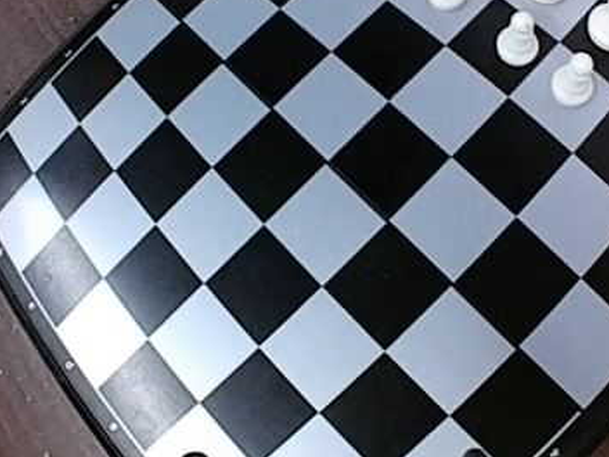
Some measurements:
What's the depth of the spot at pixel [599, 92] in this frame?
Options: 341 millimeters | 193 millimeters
193 millimeters
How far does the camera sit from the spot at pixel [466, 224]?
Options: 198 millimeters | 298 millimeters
198 millimeters
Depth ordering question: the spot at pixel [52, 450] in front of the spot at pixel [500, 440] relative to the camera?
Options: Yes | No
No
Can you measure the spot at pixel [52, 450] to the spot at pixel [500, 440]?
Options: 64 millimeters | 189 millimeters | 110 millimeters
189 millimeters
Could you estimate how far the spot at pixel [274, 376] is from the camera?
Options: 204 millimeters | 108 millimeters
204 millimeters
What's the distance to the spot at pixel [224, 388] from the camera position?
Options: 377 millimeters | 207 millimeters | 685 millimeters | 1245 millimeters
207 millimeters
